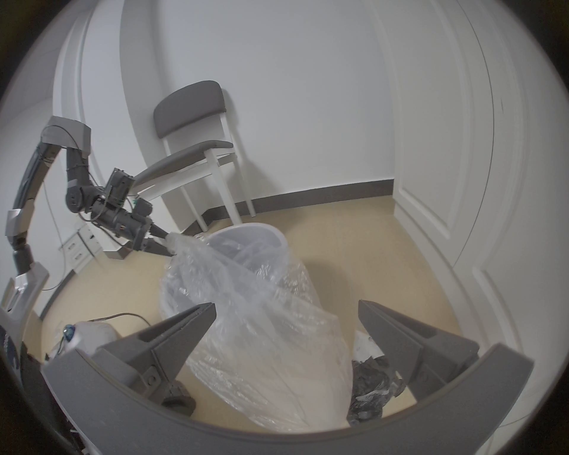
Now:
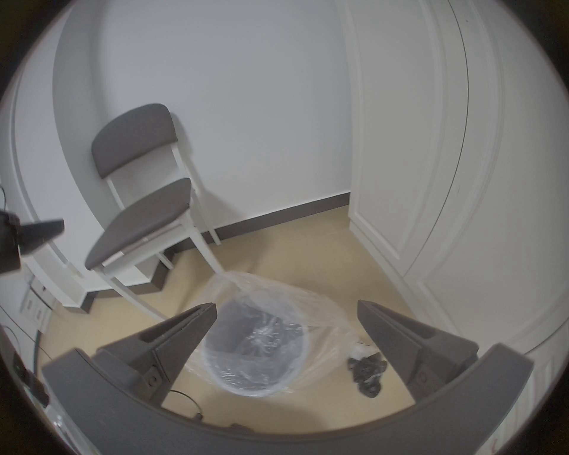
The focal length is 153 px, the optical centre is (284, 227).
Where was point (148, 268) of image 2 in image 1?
[181, 220]
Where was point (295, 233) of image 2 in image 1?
[331, 213]
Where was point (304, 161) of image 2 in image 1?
[347, 136]
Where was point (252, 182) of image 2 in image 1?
[292, 154]
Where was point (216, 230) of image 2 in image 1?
[253, 201]
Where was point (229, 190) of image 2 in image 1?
[269, 160]
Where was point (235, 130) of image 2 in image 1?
[277, 103]
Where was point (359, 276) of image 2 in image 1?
[396, 264]
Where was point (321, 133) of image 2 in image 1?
[365, 108]
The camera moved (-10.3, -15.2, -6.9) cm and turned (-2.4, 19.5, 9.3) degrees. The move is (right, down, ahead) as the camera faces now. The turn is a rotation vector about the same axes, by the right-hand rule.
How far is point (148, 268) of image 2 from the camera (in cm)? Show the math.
In image 1: (181, 220)
Lens distortion: too large to triangulate
Depth by eye: about 60.0 cm
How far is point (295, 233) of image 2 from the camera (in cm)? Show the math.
In image 1: (331, 213)
Lens distortion: small
Without the rotation = (331, 213) rotated by (2.4, -19.5, -9.3) degrees = (275, 204)
Shift in y = 204 - 233 = -29 px
Pixels from centre = 204 - 227 = -23 px
Depth = (focal length * move down - pixels from centre * move ahead) / shift = (153 * (-15.2) - (-23) * (-6.9)) / (-29) = (-2325.6 - 158.7) / (-29) = -2484.3 / (-29) = 85.7 cm
